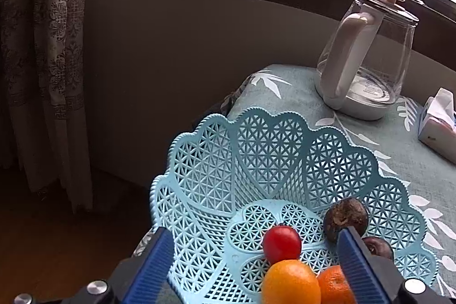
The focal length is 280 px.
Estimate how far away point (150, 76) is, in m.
0.742
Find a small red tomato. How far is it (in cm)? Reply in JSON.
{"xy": [282, 242], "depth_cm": 18.2}
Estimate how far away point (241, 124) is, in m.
0.229
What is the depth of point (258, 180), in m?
0.243
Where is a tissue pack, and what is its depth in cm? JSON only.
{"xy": [441, 129], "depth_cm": 38.6}
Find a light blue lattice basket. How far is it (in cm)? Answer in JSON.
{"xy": [247, 174], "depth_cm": 23.7}
